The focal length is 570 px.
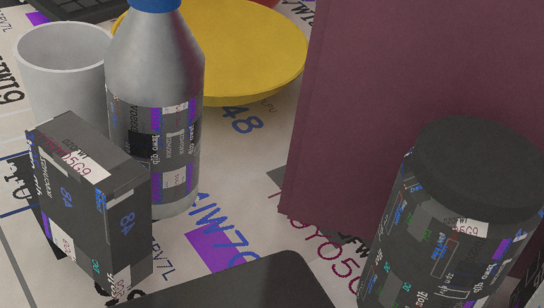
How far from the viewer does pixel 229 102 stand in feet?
1.525

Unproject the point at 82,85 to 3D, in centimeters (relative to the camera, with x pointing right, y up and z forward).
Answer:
(-12.1, 4.4, 36.7)

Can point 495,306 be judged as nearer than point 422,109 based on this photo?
No

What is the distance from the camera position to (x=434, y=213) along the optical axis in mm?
273

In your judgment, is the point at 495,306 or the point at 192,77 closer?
the point at 192,77

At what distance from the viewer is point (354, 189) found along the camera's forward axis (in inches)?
15.10

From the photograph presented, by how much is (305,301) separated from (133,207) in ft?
0.399

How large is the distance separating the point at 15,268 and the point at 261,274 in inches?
6.03

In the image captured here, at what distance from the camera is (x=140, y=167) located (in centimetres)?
30.8

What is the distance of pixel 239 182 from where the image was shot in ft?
1.436

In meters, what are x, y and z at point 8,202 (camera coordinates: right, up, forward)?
(-0.181, -0.033, 0.395)

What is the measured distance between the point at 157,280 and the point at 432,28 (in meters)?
0.223

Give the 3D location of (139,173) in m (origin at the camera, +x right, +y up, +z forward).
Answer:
(-0.070, -0.010, 0.304)

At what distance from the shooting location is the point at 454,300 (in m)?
0.299

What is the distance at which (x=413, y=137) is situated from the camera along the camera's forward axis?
346mm

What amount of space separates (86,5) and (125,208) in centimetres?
34.5

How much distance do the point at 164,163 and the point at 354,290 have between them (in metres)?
0.148

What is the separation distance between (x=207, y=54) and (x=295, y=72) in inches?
3.96

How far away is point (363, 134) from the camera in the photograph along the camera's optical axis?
35.3 cm

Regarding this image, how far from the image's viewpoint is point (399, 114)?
33.9 cm
